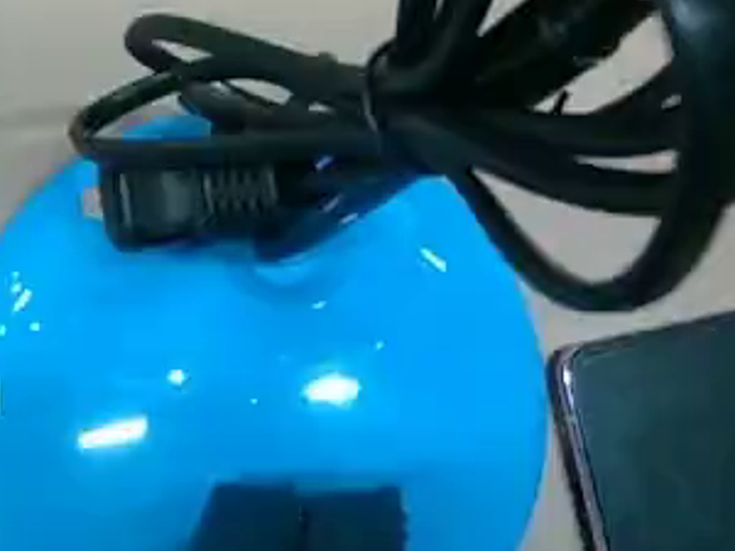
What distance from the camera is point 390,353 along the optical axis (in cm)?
22.9

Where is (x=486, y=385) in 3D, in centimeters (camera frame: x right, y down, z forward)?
(2.9, 2.7, 23.5)

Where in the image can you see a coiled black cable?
(625, 59)

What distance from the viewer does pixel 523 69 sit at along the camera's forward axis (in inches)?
4.52

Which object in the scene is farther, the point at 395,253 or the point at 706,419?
the point at 706,419

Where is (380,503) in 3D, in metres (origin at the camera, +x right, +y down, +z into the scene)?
(0.002, 0.032, 0.135)

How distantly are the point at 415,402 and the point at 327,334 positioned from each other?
0.089ft

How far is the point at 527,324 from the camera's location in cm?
24.1

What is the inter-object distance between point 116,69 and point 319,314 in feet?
0.25

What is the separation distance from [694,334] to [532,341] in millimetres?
54

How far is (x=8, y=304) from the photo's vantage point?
198 mm

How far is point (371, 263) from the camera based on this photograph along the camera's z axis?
9.06 inches

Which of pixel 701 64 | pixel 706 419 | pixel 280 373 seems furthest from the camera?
pixel 706 419

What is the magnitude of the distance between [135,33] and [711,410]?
0.602 feet

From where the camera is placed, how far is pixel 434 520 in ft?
0.74

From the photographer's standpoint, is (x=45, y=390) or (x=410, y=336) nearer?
(x=45, y=390)

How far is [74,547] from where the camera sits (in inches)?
7.74

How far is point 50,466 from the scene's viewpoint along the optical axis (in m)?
0.20
